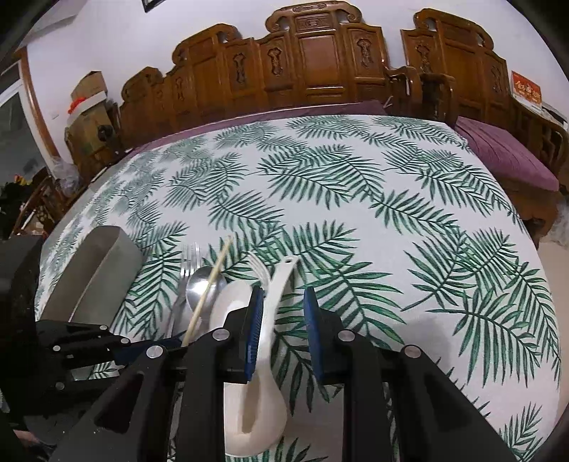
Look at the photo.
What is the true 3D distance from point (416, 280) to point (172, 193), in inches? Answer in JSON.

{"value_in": 15.8}

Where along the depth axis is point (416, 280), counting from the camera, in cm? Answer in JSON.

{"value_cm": 16.3}

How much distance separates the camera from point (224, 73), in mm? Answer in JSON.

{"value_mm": 1009}

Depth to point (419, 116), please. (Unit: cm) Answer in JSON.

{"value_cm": 46.5}

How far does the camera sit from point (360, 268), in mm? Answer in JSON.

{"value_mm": 185}

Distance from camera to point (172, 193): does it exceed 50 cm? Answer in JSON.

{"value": false}

